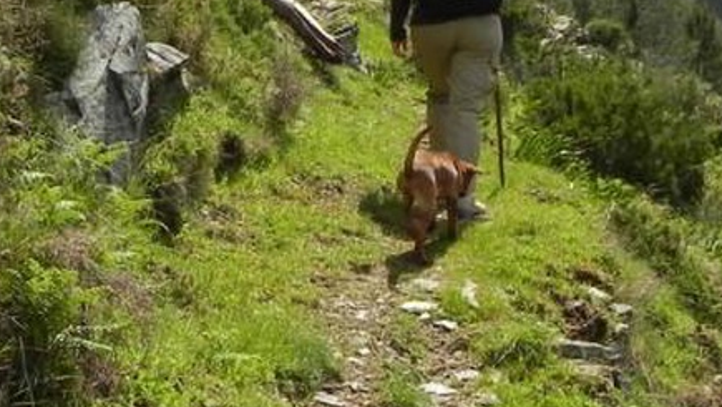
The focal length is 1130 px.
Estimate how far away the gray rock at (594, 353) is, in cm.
613.3
